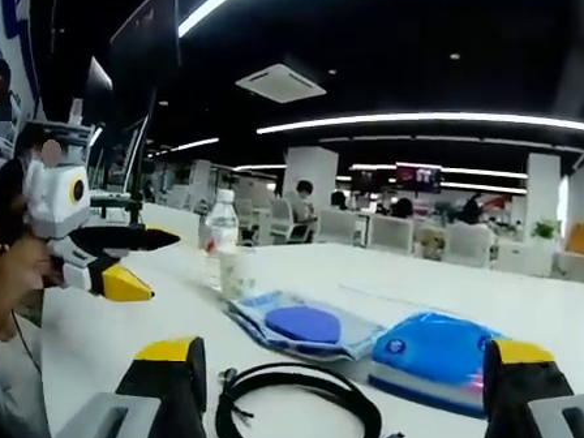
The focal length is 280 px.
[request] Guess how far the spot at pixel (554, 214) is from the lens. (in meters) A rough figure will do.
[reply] Roughly 3.30 m.
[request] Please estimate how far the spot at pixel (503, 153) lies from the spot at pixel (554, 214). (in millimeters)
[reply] It comes to 1526 mm.
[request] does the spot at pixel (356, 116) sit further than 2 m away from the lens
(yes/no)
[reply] yes
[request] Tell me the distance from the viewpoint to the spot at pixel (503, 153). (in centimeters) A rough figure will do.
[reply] Close to 387 cm.
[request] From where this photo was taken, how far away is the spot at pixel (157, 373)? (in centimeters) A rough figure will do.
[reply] 8 cm from the camera.
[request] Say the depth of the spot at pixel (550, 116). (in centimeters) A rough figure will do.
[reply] It's about 250 cm away.
